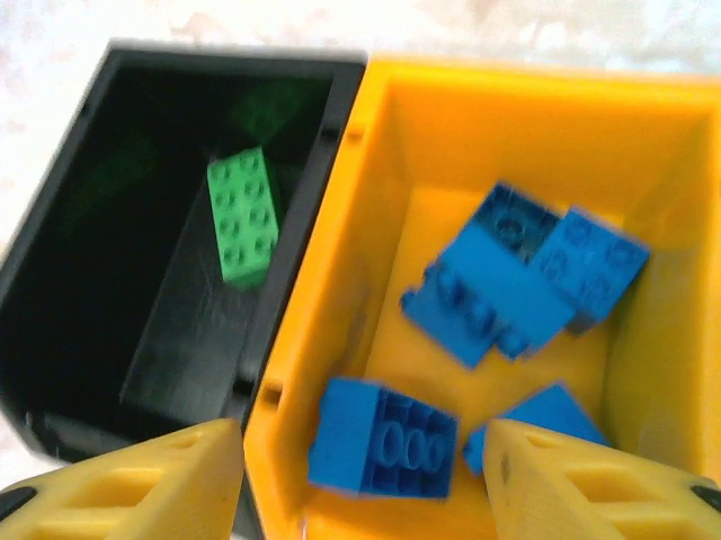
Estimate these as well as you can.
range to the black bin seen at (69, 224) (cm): 18.3
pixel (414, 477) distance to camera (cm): 15.7
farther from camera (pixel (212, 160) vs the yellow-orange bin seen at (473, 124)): pixel (212, 160)
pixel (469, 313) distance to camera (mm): 170
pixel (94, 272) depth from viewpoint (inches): 7.8
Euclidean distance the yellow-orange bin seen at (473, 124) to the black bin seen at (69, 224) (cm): 16.8
